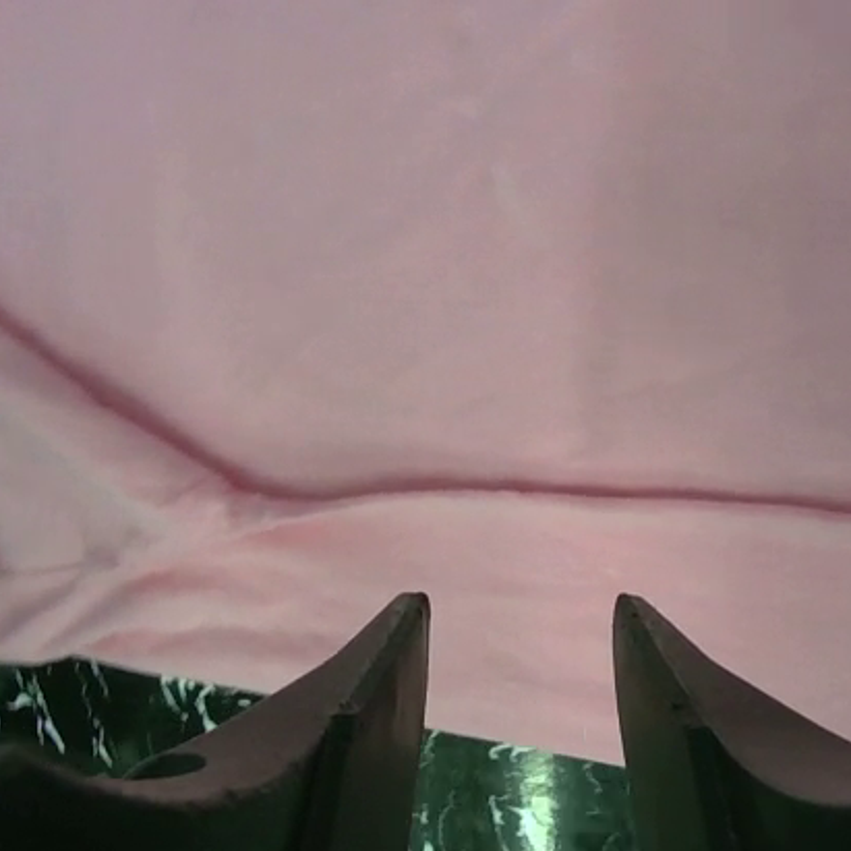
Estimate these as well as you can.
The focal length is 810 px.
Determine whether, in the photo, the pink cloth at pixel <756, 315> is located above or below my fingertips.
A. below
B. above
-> B
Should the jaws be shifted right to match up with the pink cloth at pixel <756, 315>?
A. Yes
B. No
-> A
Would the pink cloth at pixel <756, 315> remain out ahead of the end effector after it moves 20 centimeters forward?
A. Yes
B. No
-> B
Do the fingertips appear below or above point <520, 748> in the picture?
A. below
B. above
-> B
